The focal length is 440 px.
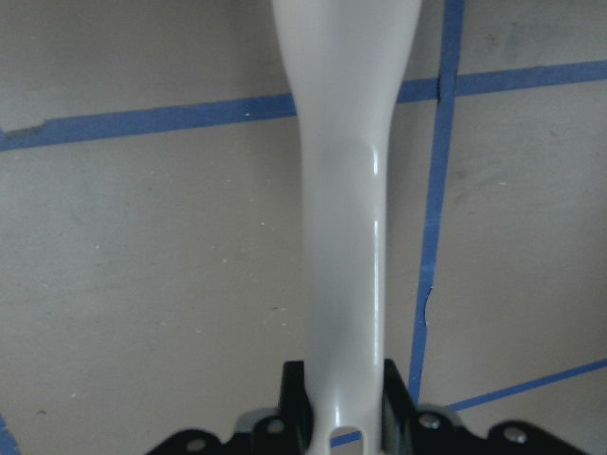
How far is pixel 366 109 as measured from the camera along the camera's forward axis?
10.9 cm

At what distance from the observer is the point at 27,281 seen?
197 millimetres

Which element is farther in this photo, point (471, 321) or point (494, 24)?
point (471, 321)

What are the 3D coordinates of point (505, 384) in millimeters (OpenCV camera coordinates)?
(153, 119, 336)

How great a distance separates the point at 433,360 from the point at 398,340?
3.8 centimetres

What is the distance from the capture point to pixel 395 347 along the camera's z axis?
11.14 inches

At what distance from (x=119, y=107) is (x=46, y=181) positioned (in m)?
0.044

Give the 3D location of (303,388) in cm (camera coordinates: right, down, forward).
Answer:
(0.0, 5.0, 13.8)

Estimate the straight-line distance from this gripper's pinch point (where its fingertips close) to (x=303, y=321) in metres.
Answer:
0.094

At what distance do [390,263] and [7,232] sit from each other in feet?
0.613

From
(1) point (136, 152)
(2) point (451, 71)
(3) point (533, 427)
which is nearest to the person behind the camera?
(3) point (533, 427)

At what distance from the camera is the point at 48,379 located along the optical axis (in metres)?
0.224

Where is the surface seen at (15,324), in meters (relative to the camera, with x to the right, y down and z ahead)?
(-0.135, 0.045, 0.205)

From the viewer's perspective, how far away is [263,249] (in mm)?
223

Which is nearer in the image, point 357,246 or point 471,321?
point 357,246

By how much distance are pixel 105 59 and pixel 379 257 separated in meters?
0.128

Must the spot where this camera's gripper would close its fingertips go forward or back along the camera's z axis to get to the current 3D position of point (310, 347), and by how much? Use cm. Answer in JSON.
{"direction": "back", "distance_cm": 3.6}

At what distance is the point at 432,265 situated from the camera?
0.259 meters

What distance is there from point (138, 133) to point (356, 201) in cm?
11.2

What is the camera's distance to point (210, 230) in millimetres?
210

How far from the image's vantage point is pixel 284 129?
197 mm

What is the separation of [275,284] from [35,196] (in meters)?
0.118

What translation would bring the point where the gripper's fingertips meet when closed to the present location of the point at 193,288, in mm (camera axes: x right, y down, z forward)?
(-68, -28, 62)

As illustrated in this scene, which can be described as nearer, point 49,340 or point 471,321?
point 49,340

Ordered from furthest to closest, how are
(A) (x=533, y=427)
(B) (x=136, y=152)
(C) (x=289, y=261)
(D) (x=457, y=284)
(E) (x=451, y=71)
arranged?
(D) (x=457, y=284), (C) (x=289, y=261), (E) (x=451, y=71), (B) (x=136, y=152), (A) (x=533, y=427)

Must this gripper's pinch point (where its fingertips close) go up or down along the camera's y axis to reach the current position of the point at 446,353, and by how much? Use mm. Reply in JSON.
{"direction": "down", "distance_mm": 27}

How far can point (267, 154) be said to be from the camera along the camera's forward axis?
7.90 inches
